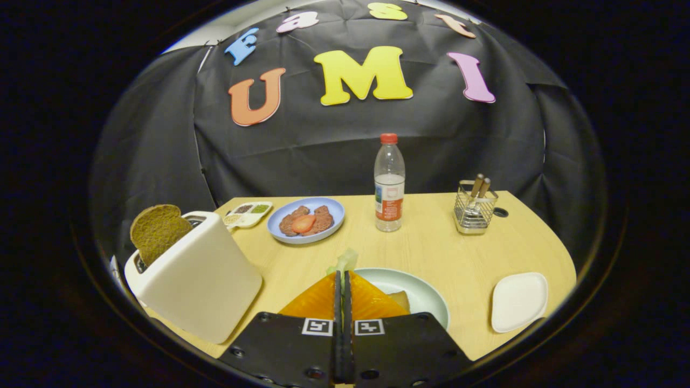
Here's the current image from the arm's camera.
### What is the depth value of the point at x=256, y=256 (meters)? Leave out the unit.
0.318

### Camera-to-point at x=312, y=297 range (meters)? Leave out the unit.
0.093

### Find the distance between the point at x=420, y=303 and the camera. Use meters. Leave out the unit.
0.175

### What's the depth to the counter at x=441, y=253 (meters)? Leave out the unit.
0.287

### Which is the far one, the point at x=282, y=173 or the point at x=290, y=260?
point at x=282, y=173

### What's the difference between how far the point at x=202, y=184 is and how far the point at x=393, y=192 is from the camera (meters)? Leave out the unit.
0.354

